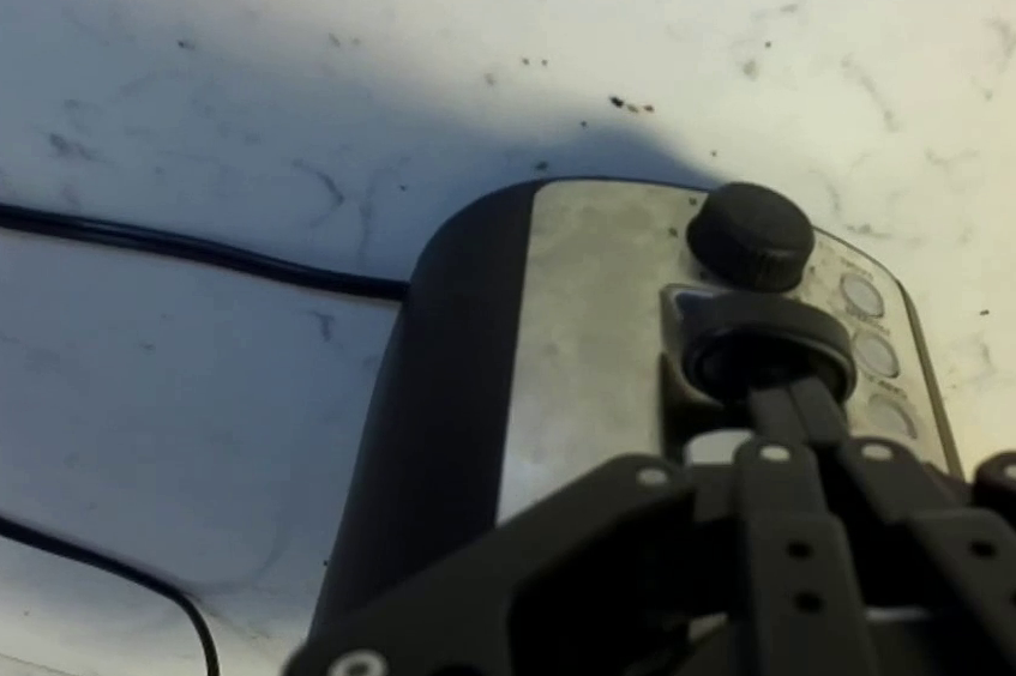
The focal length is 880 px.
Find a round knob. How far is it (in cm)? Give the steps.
Pixel: (751, 237)
Edge pixels: (692, 218), (809, 257)
Apparent size = √((809 - 692)² + (257 - 218)²) = 123 px
Real size ≈ 2.9 cm
Distance = focal length × real size / apparent size = 880 × 2.9 / 123 = 20.7 cm
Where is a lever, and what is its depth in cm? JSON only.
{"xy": [771, 320], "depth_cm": 18.4}
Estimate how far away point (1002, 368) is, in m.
0.285
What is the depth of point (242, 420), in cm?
31.2
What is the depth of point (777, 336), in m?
0.182
